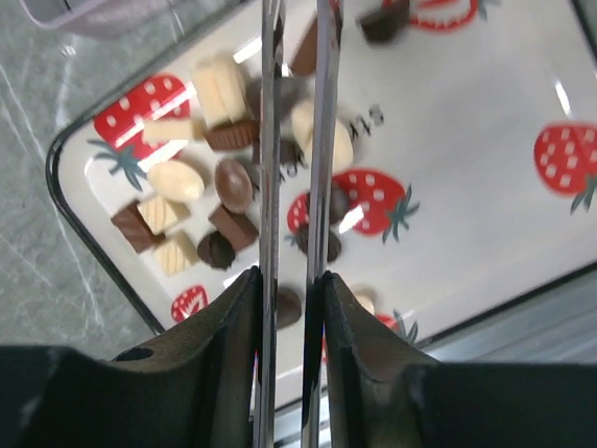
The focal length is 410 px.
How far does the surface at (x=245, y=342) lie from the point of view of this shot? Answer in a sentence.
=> It's 0.106 m away.
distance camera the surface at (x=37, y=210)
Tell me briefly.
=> Roughly 0.323 m from the viewpoint.
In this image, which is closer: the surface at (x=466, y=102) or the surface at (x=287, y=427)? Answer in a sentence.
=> That's the surface at (x=466, y=102).
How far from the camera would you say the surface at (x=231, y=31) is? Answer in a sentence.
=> Its depth is about 0.258 m.
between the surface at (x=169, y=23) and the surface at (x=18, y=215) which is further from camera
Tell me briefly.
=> The surface at (x=18, y=215), I'd say.
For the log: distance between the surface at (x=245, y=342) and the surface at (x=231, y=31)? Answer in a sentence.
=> It's about 0.216 m.
